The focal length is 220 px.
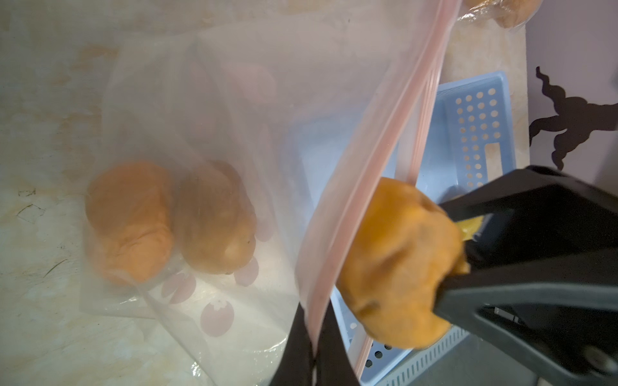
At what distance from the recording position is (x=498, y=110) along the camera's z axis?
1.024ft

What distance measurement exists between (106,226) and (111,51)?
14.1 cm

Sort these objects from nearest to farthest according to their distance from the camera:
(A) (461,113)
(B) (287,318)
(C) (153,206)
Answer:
(C) (153,206)
(B) (287,318)
(A) (461,113)

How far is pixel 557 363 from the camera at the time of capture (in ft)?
0.288

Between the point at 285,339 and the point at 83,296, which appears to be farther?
the point at 285,339

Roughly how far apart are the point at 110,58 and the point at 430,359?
574 mm

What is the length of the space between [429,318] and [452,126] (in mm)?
360

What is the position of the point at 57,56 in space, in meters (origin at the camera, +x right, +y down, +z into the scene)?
(-0.203, -0.096, 0.172)

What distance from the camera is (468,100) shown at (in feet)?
1.099

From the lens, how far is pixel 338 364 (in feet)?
0.199

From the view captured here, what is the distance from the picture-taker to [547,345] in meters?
0.091

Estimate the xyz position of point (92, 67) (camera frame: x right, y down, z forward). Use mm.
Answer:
(-184, -92, 181)

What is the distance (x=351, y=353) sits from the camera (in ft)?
0.510

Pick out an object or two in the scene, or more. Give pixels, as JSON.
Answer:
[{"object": "zipper bag", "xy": [234, 116]}]

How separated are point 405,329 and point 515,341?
43 mm

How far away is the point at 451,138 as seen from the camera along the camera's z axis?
37.0cm

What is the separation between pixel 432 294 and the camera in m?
0.088

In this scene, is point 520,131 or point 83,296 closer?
point 83,296
